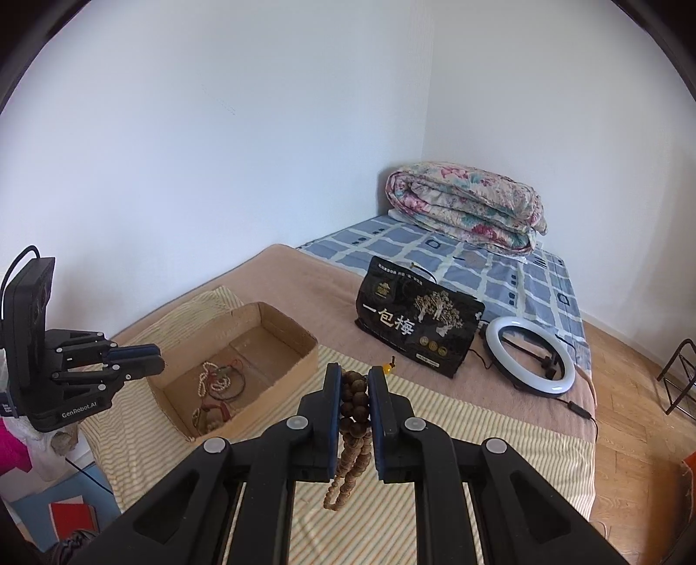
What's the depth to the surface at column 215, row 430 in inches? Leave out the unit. 10.7
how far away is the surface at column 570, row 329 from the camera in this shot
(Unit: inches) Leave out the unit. 24.8
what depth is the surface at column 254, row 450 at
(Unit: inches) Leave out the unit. 2.8
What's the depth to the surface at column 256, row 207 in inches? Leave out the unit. 27.3
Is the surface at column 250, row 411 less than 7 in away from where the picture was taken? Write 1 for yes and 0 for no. 0
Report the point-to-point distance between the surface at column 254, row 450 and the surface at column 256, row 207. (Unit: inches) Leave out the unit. 28.9
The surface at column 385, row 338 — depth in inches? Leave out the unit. 20.3
